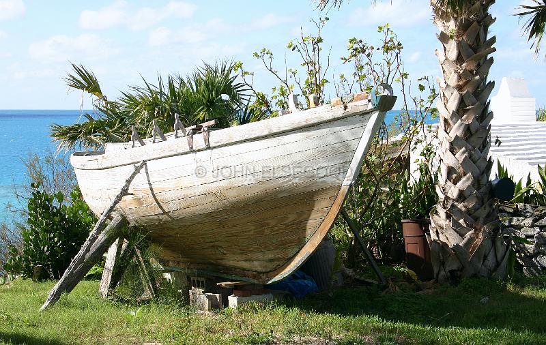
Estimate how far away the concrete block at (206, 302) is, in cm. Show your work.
Edges: (190, 298), (223, 305)
Physical span ≈ 38.2 cm
Apparent span = √((223 - 190)² + (305 - 298)²) = 34 px
Focal length ≈ 610 px
Depth = focal length × physical span / apparent span = 610 × 38.2 / 34 = 685.4 cm
